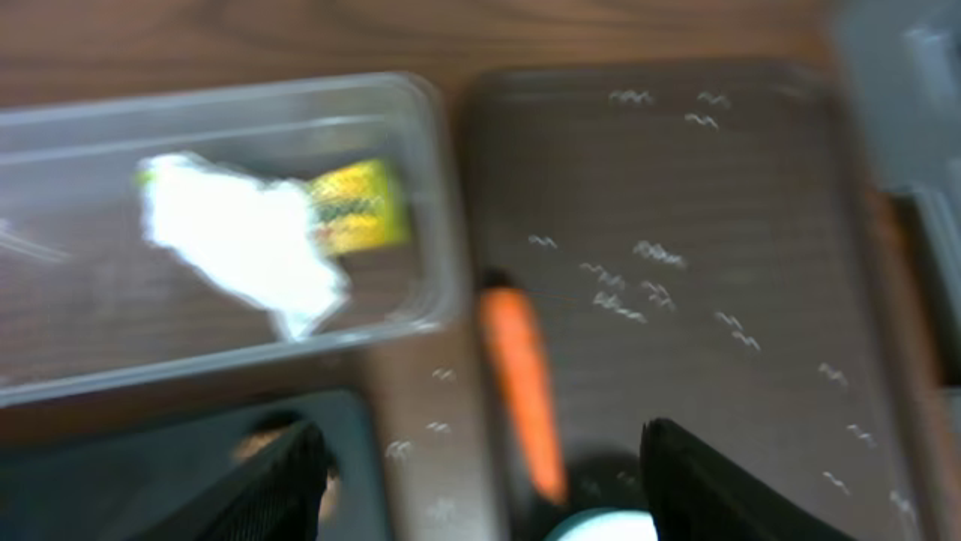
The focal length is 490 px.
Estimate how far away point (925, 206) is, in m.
0.34
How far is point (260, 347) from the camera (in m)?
0.30
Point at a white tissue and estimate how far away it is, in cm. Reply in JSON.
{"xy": [231, 220], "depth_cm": 27.4}
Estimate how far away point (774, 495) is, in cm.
6.5
